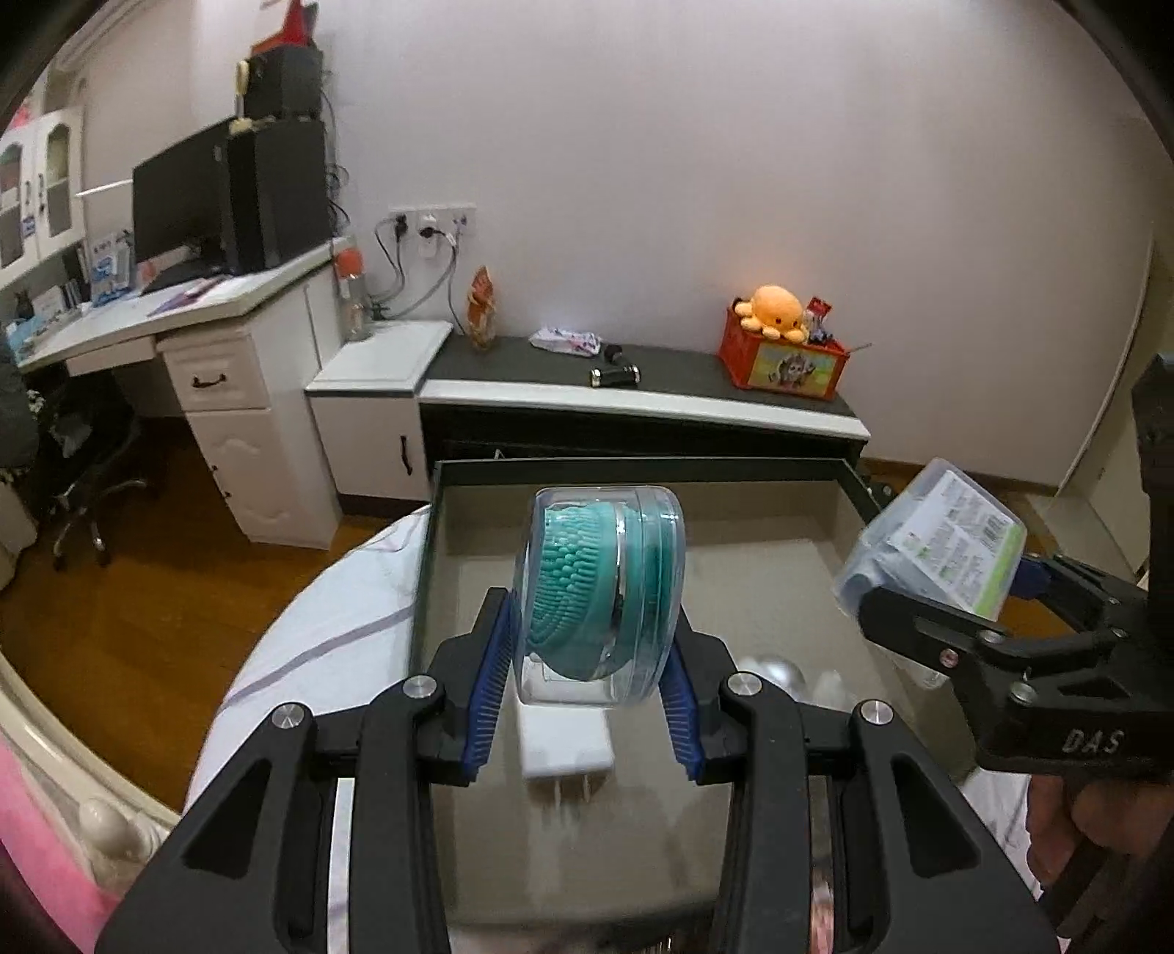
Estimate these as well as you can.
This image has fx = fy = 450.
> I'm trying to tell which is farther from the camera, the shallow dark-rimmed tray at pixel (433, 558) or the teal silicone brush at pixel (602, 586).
shallow dark-rimmed tray
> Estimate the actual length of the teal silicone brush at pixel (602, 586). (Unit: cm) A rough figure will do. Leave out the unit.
5
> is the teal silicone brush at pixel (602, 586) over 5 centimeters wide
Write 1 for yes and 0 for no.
0
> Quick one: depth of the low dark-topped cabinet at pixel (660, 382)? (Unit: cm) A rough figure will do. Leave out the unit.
112
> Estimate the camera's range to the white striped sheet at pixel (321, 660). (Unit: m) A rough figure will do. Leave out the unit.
0.20
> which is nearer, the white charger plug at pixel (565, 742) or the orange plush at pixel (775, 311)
white charger plug
